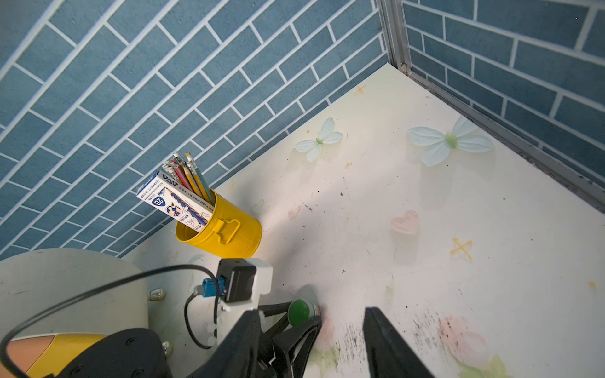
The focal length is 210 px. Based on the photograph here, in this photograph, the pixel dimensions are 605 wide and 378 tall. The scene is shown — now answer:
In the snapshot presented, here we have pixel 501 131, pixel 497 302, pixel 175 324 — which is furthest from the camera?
pixel 175 324

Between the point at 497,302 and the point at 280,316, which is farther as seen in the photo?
the point at 280,316

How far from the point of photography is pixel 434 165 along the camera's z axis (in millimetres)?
320

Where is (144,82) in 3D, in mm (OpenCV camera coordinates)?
(-321, -212, 422)

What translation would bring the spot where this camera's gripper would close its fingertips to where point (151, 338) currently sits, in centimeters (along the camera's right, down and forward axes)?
(-9.9, 3.4, 4.1)

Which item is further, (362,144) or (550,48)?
(362,144)

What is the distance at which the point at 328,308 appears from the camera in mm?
293

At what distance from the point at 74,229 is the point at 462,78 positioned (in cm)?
101.0

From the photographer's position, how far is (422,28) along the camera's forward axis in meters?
0.404

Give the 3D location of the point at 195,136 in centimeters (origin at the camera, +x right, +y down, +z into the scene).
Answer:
(-27.0, -13.7, 52.1)

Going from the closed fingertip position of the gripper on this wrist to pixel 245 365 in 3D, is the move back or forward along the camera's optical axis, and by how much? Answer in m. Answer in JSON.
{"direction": "back", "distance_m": 0.020}

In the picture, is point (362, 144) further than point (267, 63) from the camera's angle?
No

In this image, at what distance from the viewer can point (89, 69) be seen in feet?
1.286

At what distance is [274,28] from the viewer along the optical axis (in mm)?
401

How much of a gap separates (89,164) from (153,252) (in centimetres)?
25.7

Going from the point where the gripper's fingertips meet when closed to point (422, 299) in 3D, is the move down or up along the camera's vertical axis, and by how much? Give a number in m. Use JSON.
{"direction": "down", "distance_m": 0.062}

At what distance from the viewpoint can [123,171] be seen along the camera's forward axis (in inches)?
21.21

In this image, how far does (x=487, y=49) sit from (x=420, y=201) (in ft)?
0.744

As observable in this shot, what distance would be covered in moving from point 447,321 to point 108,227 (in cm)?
84.3

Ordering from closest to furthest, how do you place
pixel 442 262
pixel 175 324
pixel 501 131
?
1. pixel 442 262
2. pixel 501 131
3. pixel 175 324

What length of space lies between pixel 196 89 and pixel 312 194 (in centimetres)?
32.2

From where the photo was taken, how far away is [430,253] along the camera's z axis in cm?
26.7

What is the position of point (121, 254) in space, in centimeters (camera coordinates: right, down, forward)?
(-62.6, 18.6, 72.0)

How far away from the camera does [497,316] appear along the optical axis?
0.693ft

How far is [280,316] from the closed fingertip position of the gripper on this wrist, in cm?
22.9

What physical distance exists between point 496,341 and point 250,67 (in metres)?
0.536

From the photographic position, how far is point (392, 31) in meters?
0.444
